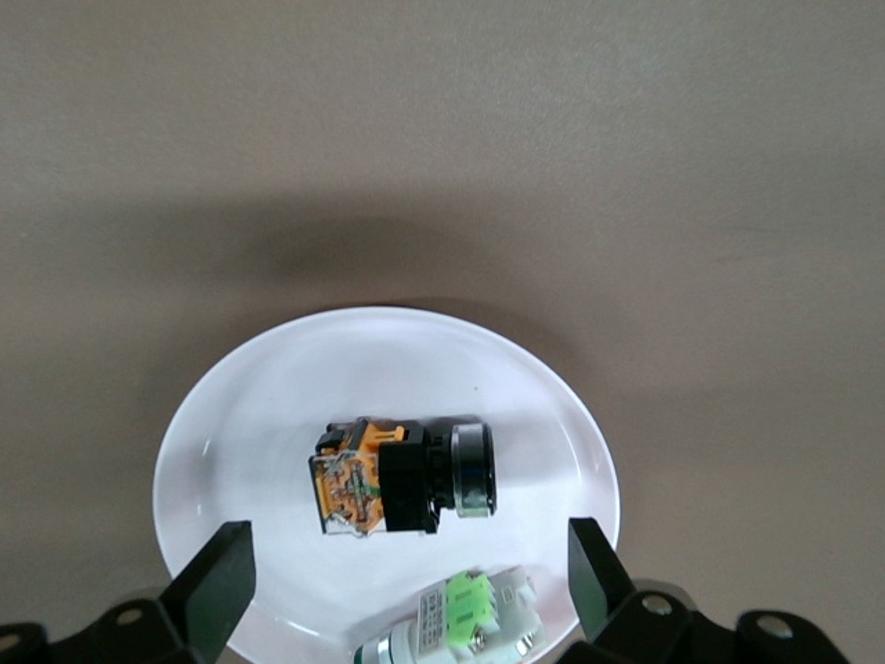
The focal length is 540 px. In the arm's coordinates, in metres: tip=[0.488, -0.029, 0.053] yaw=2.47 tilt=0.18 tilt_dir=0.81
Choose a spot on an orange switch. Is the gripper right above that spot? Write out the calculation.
Orange switch: at (401, 476)
Where the gripper would land: (415, 475)
Offset right in the picture ≈ -0.005 m
Offset up in the picture ≈ 0.000 m
Picture right, in the arm's axes = (cos(yaw), sin(yaw)) = (cos(2.47), sin(2.47)) = (-0.783, 0.622)
Picture up, in the arm's axes = (-sin(yaw), cos(yaw)) = (-0.622, -0.783)
Move = offset right × picture right + offset up × picture up = -0.005 × (-0.783, 0.622) + 0.000 × (-0.622, -0.783) = (0.004, -0.003) m
Goal = tip + move = (0.488, -0.029) + (0.004, -0.003) = (0.492, -0.032) m
Distance to move = √(0.004² + (-0.003)²) = 0.005 m
Lined up (within 0.02 m)? 0.005 < 0.02, so yes
